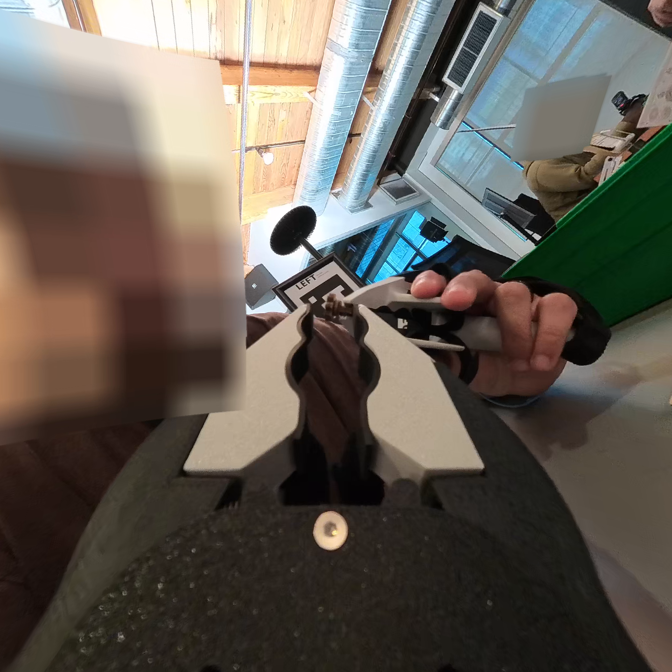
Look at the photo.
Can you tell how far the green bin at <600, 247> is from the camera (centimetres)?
around 24.1 centimetres
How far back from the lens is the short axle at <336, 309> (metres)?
around 0.148 metres
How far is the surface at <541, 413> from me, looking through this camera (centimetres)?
around 23.7 centimetres
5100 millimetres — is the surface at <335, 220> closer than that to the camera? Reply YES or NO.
YES
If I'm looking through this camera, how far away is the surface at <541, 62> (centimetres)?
around 363.3 centimetres
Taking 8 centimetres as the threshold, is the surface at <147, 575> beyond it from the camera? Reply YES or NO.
NO
